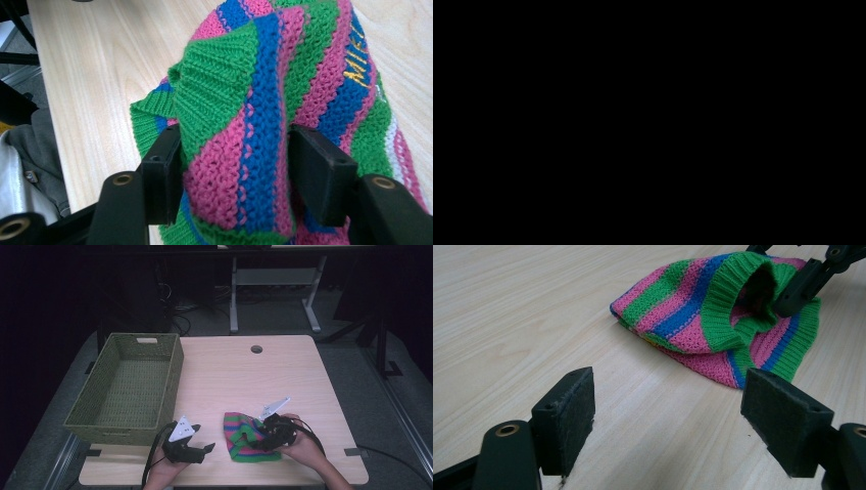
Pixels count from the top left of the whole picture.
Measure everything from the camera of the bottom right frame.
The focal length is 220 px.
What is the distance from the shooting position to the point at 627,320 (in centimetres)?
18.2

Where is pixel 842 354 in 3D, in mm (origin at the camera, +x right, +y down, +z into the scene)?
(172, -12, 196)

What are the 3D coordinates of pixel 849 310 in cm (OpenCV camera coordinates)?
(21.4, -6.1, 23.6)

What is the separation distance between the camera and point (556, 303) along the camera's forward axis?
8.50 inches

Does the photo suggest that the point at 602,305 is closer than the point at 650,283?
No

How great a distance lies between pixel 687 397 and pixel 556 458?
109mm

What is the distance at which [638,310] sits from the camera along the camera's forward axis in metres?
0.18

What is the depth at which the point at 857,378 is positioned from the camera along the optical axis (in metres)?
0.18

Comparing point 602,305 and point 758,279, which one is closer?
point 758,279

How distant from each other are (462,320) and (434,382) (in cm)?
6.5

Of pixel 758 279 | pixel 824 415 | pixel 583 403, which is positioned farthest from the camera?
pixel 758 279

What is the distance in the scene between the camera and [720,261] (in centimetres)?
15.9

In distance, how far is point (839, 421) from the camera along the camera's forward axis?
6.15 inches

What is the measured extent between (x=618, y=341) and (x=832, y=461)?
158 millimetres

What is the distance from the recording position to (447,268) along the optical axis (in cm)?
23.9

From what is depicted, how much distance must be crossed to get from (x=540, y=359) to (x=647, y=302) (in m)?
0.10

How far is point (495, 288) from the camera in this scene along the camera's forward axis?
0.23 meters
